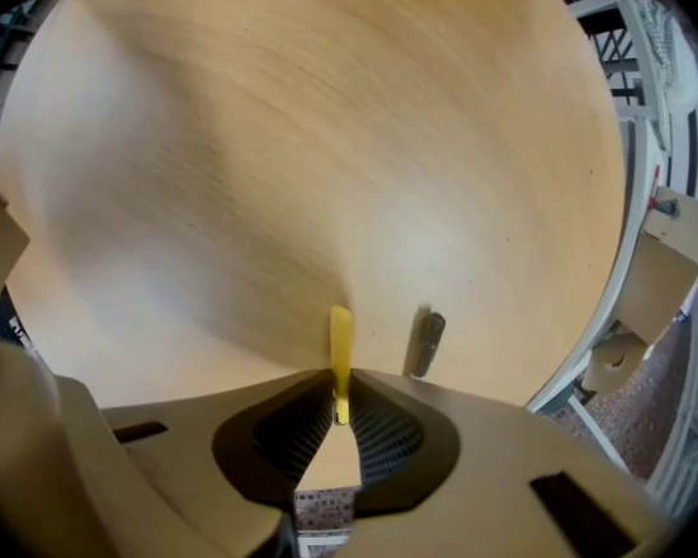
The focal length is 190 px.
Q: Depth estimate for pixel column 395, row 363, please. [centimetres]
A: About 14.6 centimetres
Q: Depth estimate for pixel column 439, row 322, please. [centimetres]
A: About 12.6 centimetres
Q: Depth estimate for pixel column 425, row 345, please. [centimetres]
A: About 13.6 centimetres
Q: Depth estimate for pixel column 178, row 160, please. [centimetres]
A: About 6.1 centimetres
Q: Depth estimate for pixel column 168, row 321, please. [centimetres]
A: About 9.9 centimetres
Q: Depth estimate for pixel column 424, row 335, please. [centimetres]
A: About 13.4 centimetres
